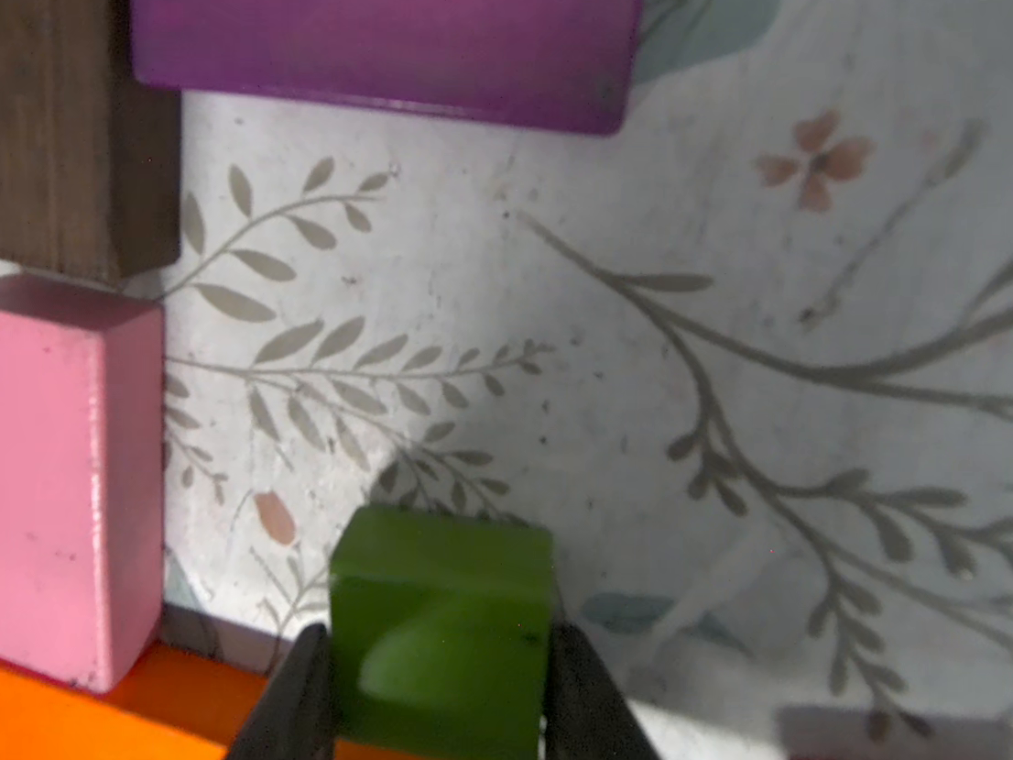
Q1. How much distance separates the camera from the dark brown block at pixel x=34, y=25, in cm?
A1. 7.7 centimetres

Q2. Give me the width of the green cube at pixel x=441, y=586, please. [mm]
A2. 30 millimetres

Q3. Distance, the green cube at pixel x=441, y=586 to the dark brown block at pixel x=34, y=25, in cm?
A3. 8.4 centimetres

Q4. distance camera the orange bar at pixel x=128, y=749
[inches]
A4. 4.1 inches

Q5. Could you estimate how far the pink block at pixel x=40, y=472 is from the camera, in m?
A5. 0.094 metres

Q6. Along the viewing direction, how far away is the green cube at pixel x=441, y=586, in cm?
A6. 8.1 centimetres

